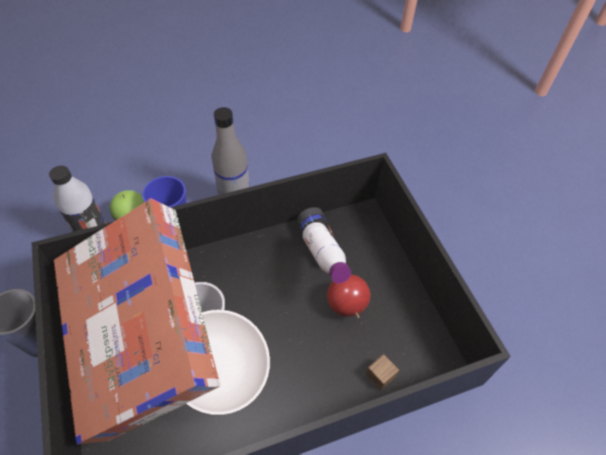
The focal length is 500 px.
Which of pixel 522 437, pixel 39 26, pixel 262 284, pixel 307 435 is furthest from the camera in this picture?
pixel 39 26

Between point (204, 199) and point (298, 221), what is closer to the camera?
point (204, 199)

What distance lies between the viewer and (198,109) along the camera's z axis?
3.701 feet

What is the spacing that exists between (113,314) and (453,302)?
50.0cm

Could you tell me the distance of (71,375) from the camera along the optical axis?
66.6 cm

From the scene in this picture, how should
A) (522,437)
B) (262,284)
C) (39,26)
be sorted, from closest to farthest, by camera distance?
(522,437) < (262,284) < (39,26)

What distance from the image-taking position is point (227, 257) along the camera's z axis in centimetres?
90.2

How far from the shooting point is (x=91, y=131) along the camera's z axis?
1081mm

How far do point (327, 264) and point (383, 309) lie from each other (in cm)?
15.7

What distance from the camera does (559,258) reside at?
0.920 meters

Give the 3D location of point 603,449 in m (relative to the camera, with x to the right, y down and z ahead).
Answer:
(0.436, 0.322, 0.730)

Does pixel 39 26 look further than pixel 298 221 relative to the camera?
Yes

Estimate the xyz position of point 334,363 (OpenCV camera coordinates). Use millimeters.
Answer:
(50, 214, 793)

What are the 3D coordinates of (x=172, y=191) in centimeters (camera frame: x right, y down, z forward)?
(-23.6, -6.4, 91.4)

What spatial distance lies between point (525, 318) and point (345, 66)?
71.7 centimetres

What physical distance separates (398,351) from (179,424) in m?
0.352

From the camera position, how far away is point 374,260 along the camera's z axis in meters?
0.905

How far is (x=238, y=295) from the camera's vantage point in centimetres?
85.8

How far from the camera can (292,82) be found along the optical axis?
118.8cm

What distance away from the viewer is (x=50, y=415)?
63.2cm

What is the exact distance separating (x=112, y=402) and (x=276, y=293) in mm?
322

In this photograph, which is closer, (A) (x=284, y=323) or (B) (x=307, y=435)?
(B) (x=307, y=435)

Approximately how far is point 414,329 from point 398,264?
12.4 cm
